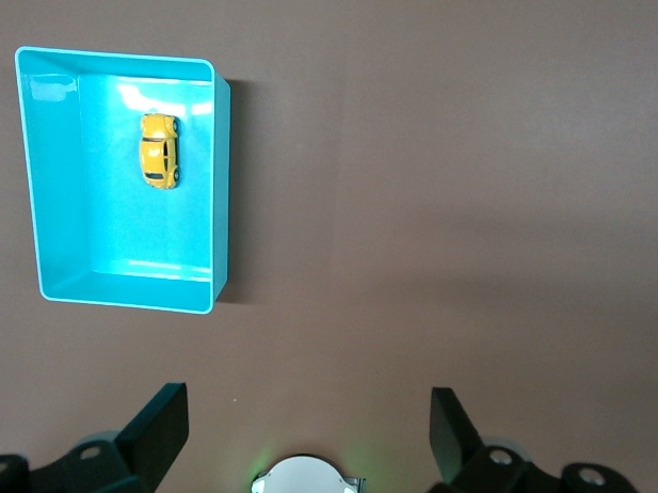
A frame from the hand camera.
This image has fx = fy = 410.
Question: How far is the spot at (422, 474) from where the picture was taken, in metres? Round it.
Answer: About 0.72 metres.

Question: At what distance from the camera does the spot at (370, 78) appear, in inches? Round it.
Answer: The depth is 23 inches.

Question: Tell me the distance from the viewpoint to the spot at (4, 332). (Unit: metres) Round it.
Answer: It's about 0.70 metres away.

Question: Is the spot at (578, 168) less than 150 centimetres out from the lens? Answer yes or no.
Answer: Yes.

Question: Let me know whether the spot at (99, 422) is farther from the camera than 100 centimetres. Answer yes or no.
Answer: No.

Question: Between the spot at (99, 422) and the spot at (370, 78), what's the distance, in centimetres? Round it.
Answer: It's about 73 centimetres.

